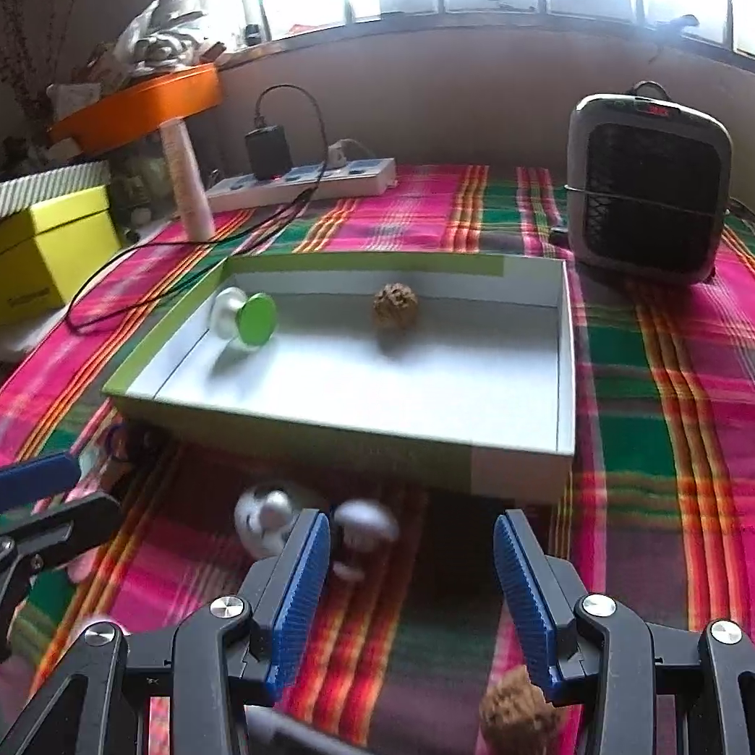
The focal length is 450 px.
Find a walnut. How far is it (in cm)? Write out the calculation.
Position in the image: (396, 304)
Endpoints: (373, 306), (418, 306)
Apparent span = 418 − 373 = 45 px
True span ≈ 2.6 cm
Distance = focal length × true span / apparent span = 450 × 2.6 / 45 = 26.0 cm
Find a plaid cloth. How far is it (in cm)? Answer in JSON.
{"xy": [745, 477], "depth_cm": 16.9}
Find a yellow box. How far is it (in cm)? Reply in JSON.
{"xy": [43, 278], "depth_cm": 36.6}
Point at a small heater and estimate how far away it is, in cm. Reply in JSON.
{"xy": [649, 163], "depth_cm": 22.5}
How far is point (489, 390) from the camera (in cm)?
22.5
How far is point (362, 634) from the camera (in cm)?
14.9
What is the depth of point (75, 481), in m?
0.153
